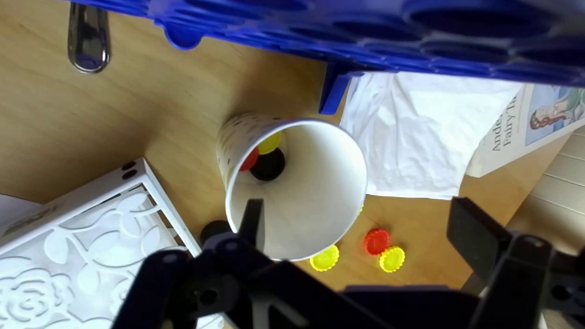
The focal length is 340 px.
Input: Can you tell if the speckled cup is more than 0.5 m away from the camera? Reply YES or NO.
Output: NO
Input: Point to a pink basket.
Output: I can't tell, because I don't see any pink basket.
